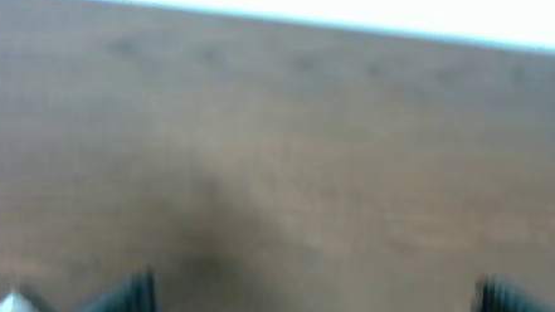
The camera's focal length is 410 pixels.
pixel (491, 150) depth (from camera) - 452 mm
pixel (344, 27) depth (from camera) - 560 mm
pixel (529, 45) depth (from camera) - 646 mm
pixel (364, 181) depth (from camera) - 387 mm
pixel (252, 150) depth (from camera) - 388 mm
